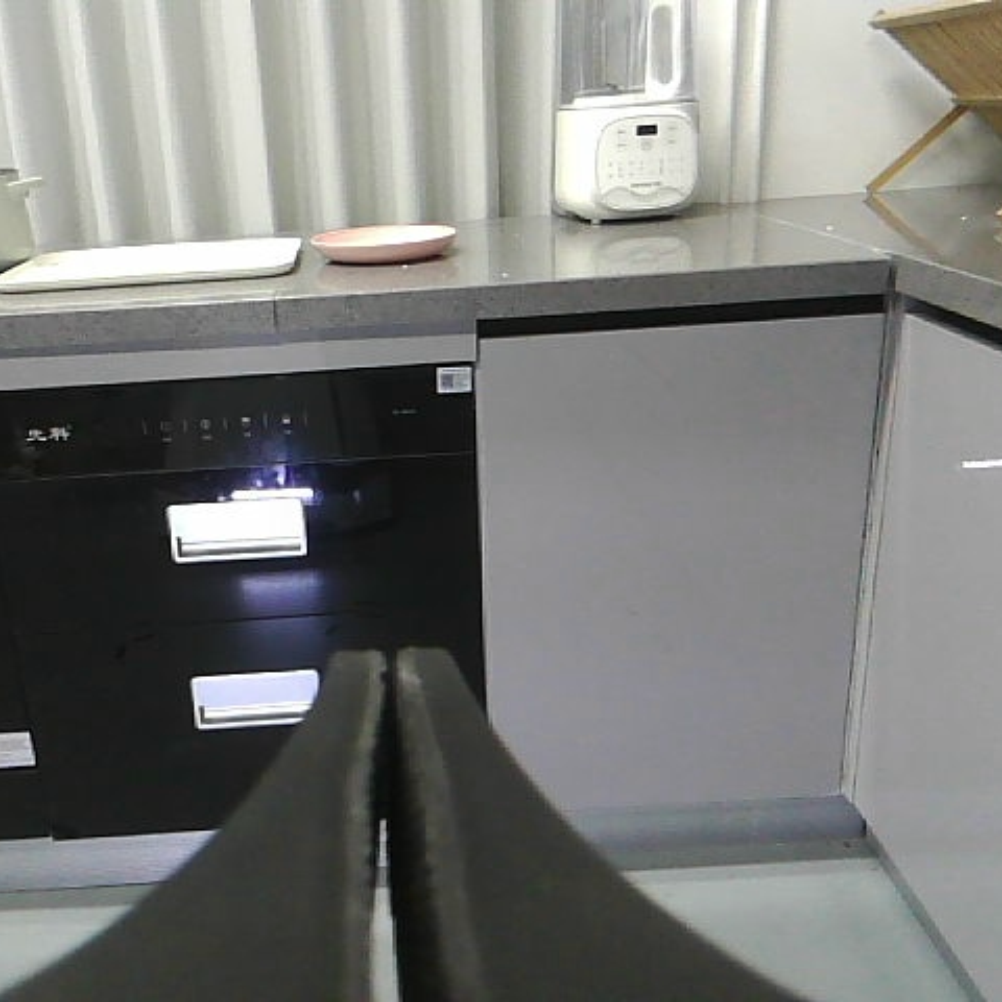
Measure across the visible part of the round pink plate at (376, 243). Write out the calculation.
Physical size ≈ 17.4 cm
Edge pixels: (316, 246), (451, 241)
Size in the image = √((451 − 316)² + (246 − 241)²) = 135 px
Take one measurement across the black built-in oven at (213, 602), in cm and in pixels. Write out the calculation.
Physical size ≈ 57.6 cm
Edge pixels: (15, 615), (479, 587)
Size in the image = √((479 − 15)² + (615 − 587)²) = 465 px
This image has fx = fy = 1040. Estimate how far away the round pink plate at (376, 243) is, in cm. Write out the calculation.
Depth = focal length × physical size / size in the image = 1040 × 17.4 / 135 = 134.0 cm
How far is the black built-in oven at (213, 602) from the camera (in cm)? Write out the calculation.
Depth = focal length × physical size / size in the image = 1040 × 57.6 / 465 = 128.8 cm
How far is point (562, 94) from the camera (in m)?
1.693
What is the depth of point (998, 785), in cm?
101.0
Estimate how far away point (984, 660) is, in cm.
102.1
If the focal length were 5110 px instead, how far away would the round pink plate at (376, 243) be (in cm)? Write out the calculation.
Depth = focal length × physical size / size in the image = 5110 × 17.4 / 135 = 658.6 cm
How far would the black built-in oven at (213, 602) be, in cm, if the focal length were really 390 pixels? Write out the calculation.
Depth = focal length × physical size / size in the image = 390 × 57.6 / 465 = 48.3 cm
